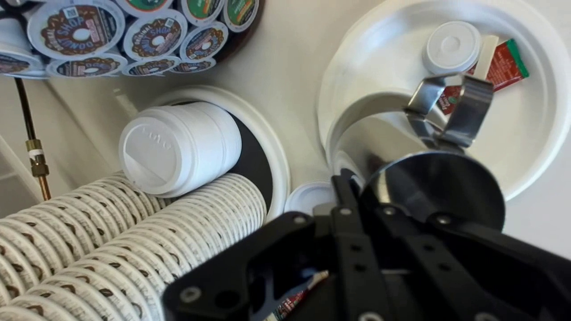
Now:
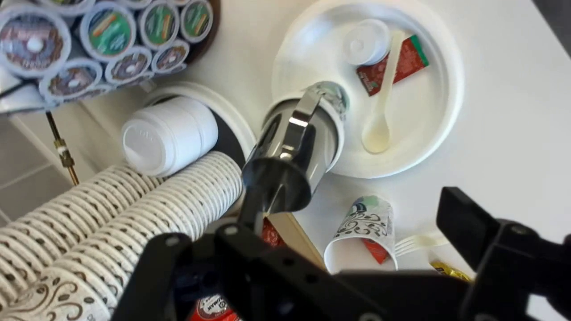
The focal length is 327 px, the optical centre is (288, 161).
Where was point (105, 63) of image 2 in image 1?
[131, 17]
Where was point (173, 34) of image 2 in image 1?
[216, 11]
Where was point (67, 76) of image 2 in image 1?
[75, 18]
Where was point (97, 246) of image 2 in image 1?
[73, 287]
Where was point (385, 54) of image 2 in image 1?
[474, 62]
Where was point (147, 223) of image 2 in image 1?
[150, 257]
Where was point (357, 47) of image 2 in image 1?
[451, 47]
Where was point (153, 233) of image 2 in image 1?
[157, 273]
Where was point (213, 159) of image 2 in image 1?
[233, 182]
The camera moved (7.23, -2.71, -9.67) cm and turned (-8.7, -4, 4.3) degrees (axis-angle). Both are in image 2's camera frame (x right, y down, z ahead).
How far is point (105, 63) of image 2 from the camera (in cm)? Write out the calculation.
Same point in image 1: (131, 17)
Lens distortion: small
Corrected for the turn = (131, 17) rotated by (8.7, 4, -4.3) degrees = (135, -28)
Shift in y = -28 − 63 = -91 px
Pixels from centre = -28 − 161 = -189 px
Depth = (focal length × move down − pixels from centre × move ahead) / shift = (327 × (-2.71) − (-189) × (-9.67)) / (-91) = (-886.17 − 1827.63) / (-91) = -2713.8 / (-91) = 29.8 cm
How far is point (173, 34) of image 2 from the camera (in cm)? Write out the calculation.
Same point in image 1: (216, 11)
Lens distortion: small
Corrected for the turn = (216, 11) rotated by (8.7, 4, -4.3) degrees = (221, -46)
Shift in y = -46 − 34 = -80 px
Pixels from centre = -46 − 161 = -207 px
Depth = (focal length × move down − pixels from centre × move ahead) / shift = (327 × (-2.71) − (-207) × (-9.67)) / (-80) = (-886.17 − 2001.69) / (-80) = -2887.86 / (-80) = 36.1 cm
